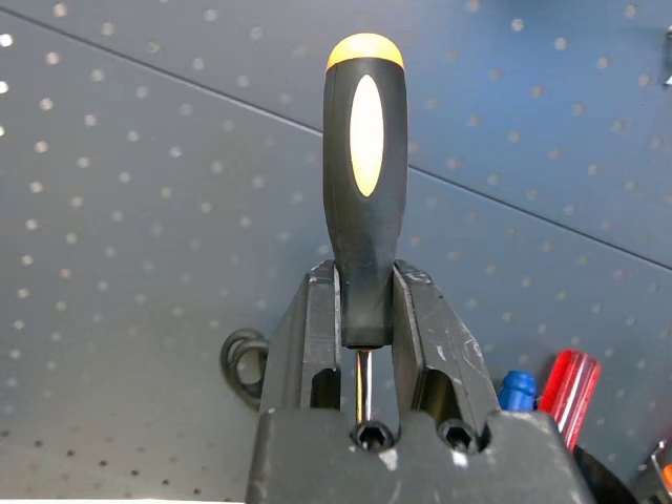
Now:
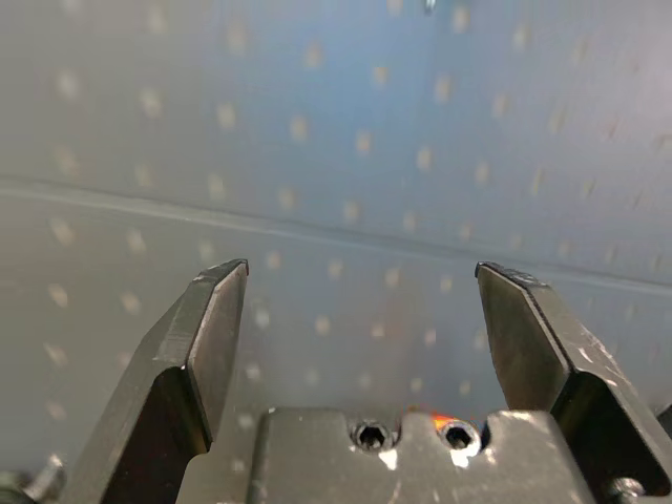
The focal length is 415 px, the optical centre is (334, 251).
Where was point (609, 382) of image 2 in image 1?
on the gripper
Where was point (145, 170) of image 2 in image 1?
[454, 159]
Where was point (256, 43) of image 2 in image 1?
[547, 94]
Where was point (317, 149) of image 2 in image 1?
[562, 166]
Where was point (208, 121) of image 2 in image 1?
[502, 136]
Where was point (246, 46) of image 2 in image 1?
[540, 95]
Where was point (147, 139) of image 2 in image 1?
[463, 140]
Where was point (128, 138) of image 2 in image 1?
[452, 138]
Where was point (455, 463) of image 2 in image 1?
on the gripper
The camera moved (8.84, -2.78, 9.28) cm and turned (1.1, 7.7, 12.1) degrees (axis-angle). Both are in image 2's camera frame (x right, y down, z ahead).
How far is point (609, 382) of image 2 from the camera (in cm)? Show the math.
In image 1: it moves with the camera, so can't triangulate
Depth by eye ≈ 7.3 cm
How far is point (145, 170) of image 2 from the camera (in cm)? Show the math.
In image 1: (454, 159)
Lens distortion: small
Without the rotation = (454, 159) rotated by (-1.1, -7.7, -12.1) degrees = (375, 153)
Disparity in x = 375 - 145 = 230 px
Pixels from centre = 375 - 334 = 41 px
Depth = (focal length * move right - pixels from centre * move ahead) / disparity = (415 * 8.84 - 41 * 9.28) / 230 = (3668.6 - 380.48) / 230 = 3288.12 / 230 = 14.3 cm
